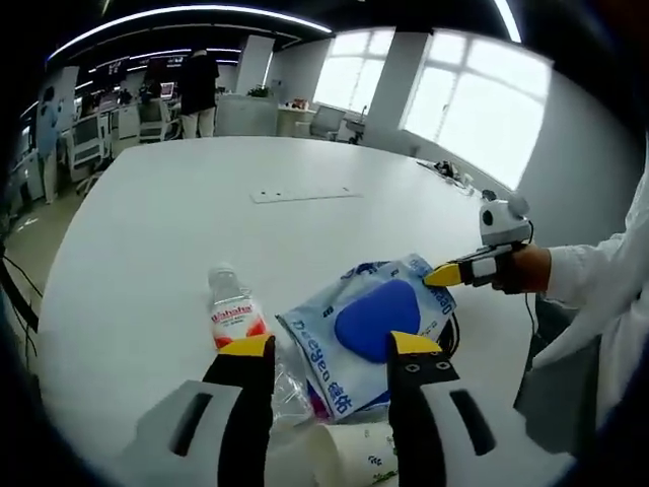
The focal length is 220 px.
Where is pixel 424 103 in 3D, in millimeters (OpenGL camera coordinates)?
(1212, 1788, -2164)

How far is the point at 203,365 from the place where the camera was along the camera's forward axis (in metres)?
0.15

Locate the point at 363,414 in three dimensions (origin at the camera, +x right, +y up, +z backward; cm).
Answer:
(2.7, -14.5, -13.5)

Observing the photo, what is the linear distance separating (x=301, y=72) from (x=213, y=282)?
5610 mm

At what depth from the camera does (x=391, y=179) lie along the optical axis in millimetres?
781

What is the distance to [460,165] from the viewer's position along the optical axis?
2.00 meters

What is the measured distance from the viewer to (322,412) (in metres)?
0.13

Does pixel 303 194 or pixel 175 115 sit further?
pixel 175 115

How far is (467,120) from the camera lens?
179.3 centimetres

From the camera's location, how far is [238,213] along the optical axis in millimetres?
357

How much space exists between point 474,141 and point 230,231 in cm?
258.2

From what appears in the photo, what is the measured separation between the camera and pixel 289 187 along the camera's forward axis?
0.49 metres

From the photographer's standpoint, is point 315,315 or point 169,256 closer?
point 315,315

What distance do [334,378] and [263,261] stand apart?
18.7cm

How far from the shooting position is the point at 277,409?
12.3cm

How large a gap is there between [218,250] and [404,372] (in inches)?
11.10

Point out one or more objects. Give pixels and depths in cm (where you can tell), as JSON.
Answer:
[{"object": "white-and-blue plastic bag", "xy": [371, 323], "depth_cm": 19.3}, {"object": "clear water bottle", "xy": [233, 317]}, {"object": "white table", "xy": [182, 233], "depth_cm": 27.7}, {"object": "paper cup", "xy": [352, 463]}, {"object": "flat slotted strip", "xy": [302, 192], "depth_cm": 48.3}, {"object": "black cable", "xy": [452, 332]}]

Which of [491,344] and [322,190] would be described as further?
[322,190]
